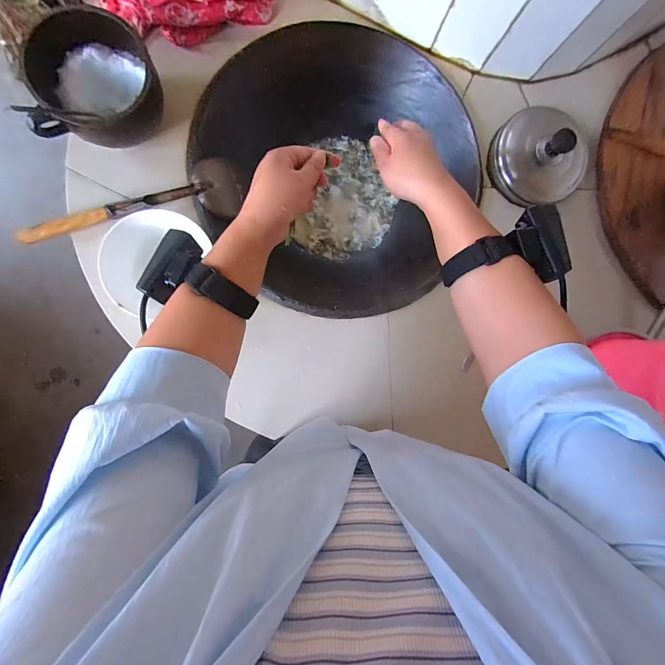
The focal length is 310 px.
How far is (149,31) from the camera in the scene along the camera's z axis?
1.590 ft

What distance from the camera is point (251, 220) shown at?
28.7 cm

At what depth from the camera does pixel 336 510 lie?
0.657 ft

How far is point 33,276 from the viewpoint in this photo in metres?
1.23

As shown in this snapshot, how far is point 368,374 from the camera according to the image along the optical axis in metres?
0.56

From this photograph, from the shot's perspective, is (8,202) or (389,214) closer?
(389,214)

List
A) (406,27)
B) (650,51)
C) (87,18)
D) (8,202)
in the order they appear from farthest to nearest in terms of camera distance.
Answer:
1. (8,202)
2. (650,51)
3. (406,27)
4. (87,18)

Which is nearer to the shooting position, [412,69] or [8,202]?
[412,69]

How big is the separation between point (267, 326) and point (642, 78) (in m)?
0.85

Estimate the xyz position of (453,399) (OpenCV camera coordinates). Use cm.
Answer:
(20.3, 11.2, 51.4)

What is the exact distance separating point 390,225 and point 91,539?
648mm

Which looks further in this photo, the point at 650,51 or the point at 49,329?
the point at 49,329

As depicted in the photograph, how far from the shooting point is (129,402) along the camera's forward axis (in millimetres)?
213

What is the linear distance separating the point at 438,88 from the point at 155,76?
46.5 centimetres

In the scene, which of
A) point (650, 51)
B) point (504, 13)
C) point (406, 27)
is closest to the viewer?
point (504, 13)

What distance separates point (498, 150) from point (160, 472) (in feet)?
2.26

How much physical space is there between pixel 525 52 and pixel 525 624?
76.4cm

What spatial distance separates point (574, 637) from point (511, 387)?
16.3cm

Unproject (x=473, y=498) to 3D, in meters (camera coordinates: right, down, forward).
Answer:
(0.095, 0.112, 0.207)

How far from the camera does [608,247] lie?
0.60 metres

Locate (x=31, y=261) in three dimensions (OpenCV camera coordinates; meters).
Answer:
(-1.206, -0.287, 1.229)

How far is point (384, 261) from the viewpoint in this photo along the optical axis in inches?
23.23

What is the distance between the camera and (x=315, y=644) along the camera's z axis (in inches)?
5.56
